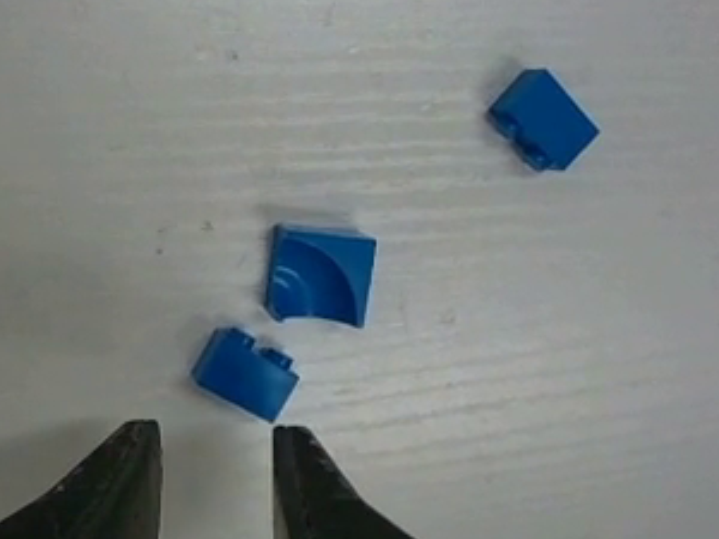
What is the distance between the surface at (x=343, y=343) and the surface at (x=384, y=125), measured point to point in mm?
39 mm

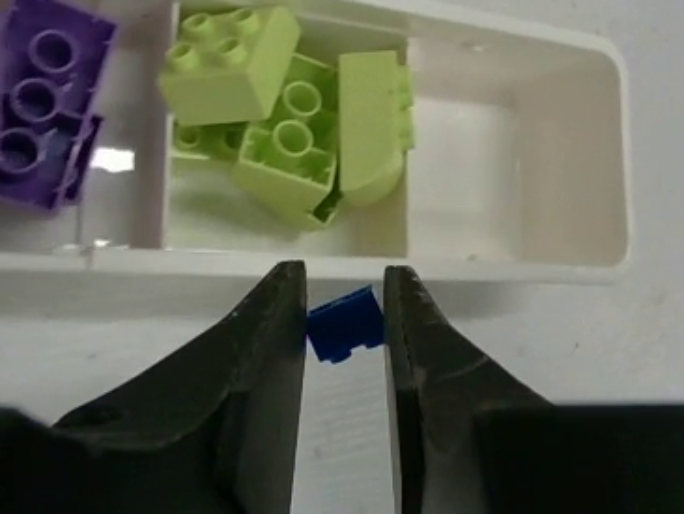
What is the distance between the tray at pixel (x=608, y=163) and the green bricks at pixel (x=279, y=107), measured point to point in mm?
135 mm

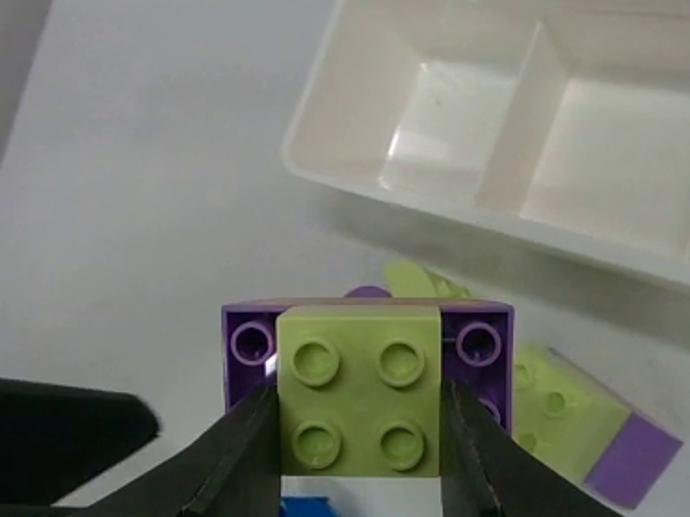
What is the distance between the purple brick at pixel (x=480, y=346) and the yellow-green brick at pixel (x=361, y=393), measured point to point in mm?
30 mm

